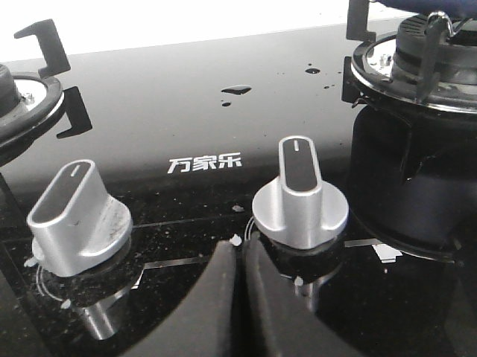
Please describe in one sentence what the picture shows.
The picture shows a close view of a glossy black gas stove with two silver knobs at the front, burners to the left and right, white Chinese lettering between them, and a dark gripper at the bottom edge.
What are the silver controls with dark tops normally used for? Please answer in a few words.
Turning the burners on and adjusting the flame.
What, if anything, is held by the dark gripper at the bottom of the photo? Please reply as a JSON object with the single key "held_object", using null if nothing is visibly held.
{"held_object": null}
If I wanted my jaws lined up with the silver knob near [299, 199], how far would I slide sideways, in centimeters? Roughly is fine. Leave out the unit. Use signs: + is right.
2
